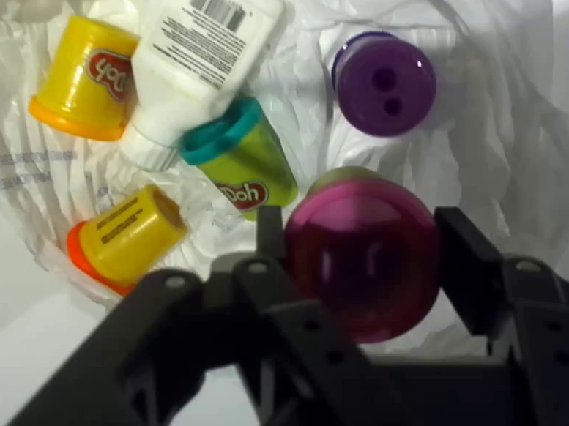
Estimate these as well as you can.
Query: please estimate depth for the yellow tub at (83,77)
Result: 27.5 centimetres.
Query: Can I get the width of the yellow tub at (83,77)?
Result: 4.3 centimetres.
Query: Distance of the pink-lidded tub at (358,258) from the lens?
Result: 16.5 centimetres.
